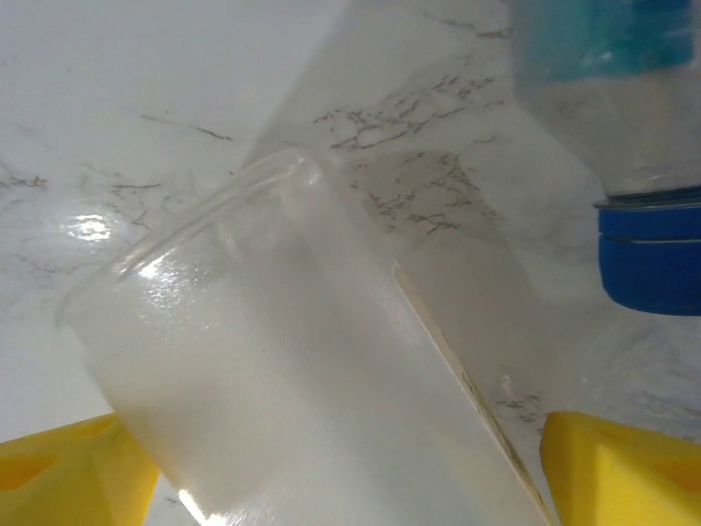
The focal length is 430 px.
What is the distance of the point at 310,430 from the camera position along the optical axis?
0.301 feet

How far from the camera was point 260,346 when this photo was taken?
0.300 ft

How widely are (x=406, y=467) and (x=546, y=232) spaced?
0.238 ft

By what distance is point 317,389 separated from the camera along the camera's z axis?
0.092 m

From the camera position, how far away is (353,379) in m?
0.094

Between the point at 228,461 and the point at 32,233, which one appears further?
the point at 32,233

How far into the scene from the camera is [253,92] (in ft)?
0.377

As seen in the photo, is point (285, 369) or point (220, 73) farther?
point (220, 73)

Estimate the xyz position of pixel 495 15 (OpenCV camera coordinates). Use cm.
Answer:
(3.8, -6.5, 11.0)

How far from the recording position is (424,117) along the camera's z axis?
0.378 ft

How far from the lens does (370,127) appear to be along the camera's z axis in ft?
0.380

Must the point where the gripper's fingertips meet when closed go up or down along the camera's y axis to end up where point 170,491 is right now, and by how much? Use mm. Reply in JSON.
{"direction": "down", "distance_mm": 35}

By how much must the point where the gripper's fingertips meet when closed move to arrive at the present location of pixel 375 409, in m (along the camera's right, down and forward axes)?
(0.005, -0.005, 0.001)

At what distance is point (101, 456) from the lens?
7.4cm

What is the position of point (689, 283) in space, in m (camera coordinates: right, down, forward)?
(0.069, 0.003, 0.087)

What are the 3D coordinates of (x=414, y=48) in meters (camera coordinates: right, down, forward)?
(0.017, -0.057, 0.112)

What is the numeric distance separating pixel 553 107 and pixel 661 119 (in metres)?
0.029

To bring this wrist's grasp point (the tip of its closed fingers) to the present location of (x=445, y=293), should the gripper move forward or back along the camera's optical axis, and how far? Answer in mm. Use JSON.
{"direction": "forward", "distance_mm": 30}

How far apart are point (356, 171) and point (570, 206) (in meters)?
0.060

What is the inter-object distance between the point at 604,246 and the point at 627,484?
5.6cm

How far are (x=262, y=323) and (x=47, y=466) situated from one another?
1.69 inches

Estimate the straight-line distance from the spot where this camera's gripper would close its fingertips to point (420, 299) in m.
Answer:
0.044

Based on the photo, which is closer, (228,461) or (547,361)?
(228,461)

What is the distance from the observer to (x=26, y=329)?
0.126m

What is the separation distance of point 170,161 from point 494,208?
0.090 m
